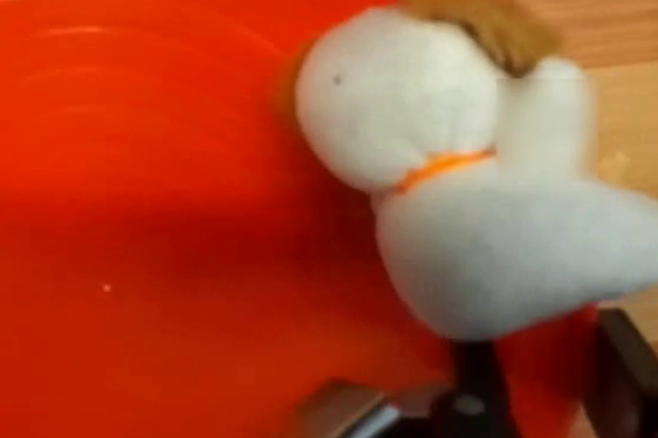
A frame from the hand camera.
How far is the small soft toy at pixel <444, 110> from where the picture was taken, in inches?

5.6 in or so.

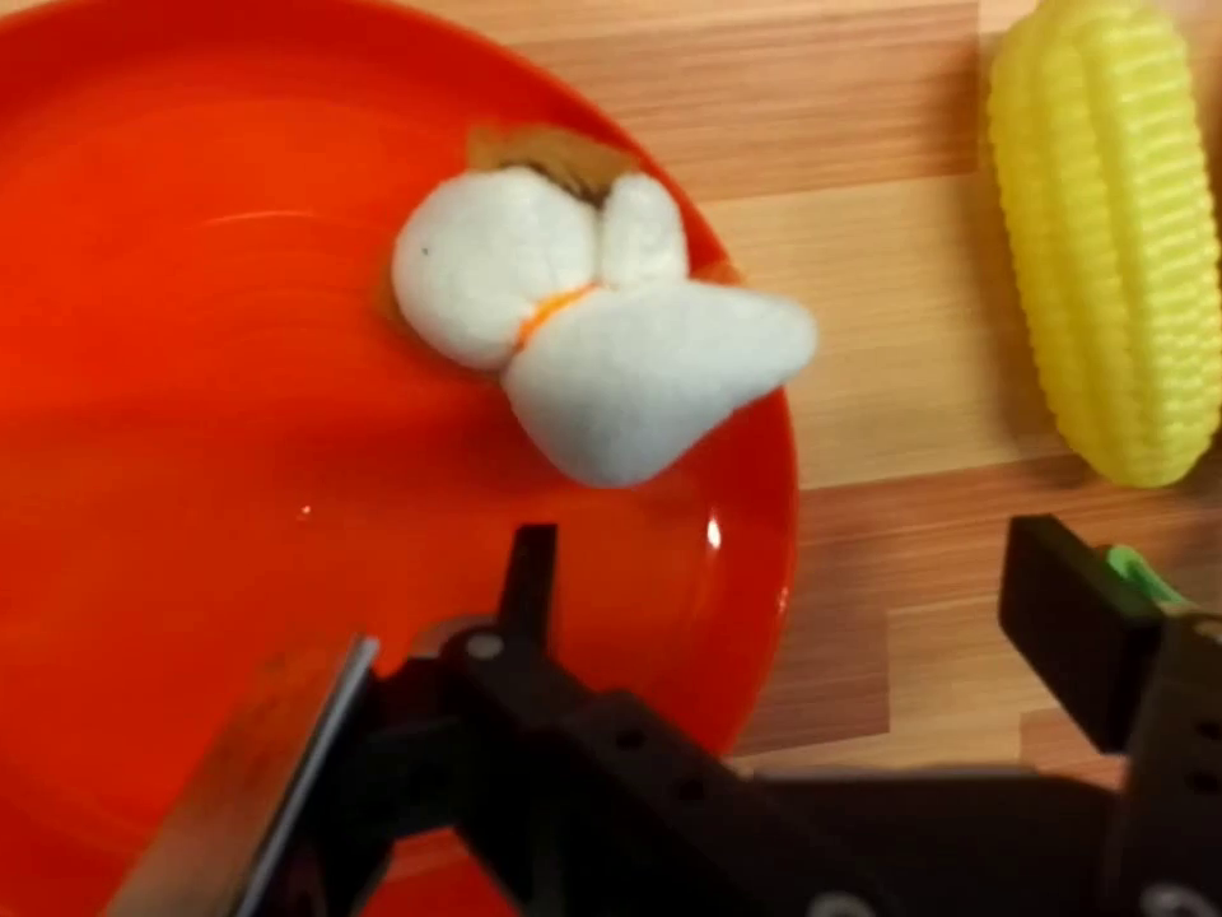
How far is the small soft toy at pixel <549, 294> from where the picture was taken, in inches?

5.8 in or so.

